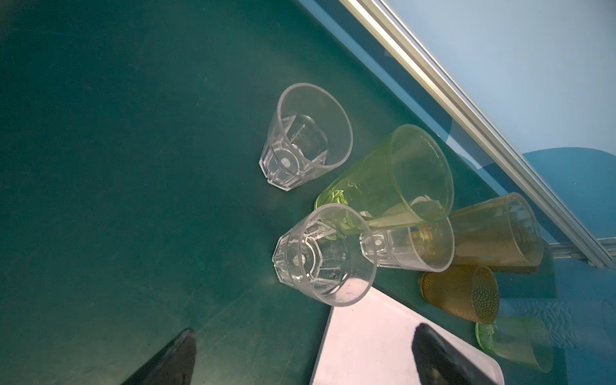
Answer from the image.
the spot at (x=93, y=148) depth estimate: 0.195 meters.
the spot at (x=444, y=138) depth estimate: 0.466 meters.
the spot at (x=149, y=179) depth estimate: 0.210 meters.
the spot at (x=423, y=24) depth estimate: 0.339 meters.
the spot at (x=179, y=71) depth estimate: 0.245 meters.
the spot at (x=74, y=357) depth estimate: 0.162 meters.
